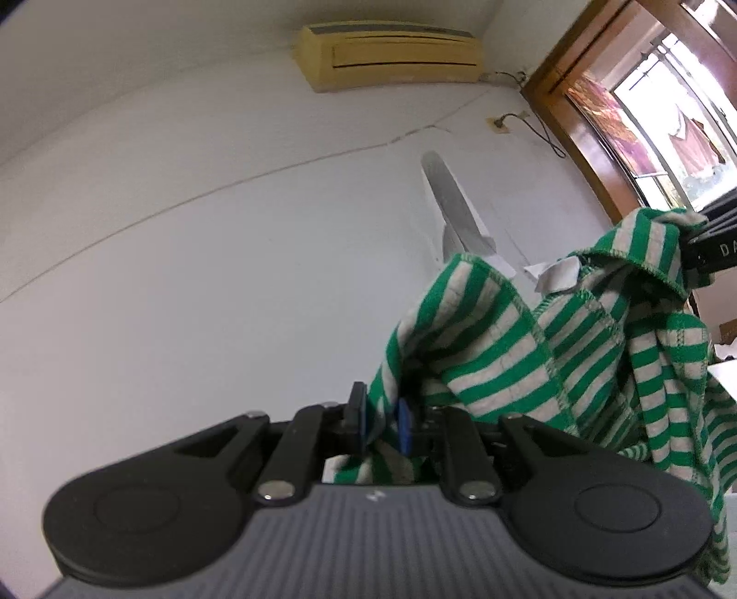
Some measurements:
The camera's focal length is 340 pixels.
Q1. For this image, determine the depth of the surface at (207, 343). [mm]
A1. 561 millimetres from the camera.

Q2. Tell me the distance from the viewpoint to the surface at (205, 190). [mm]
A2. 645 millimetres or so.

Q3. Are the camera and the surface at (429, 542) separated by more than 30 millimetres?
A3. yes

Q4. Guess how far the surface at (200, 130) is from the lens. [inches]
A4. Its depth is about 26.8 inches.

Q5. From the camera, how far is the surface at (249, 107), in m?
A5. The depth is 0.745 metres.

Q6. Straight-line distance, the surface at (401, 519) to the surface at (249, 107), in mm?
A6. Somewhere around 952 millimetres.

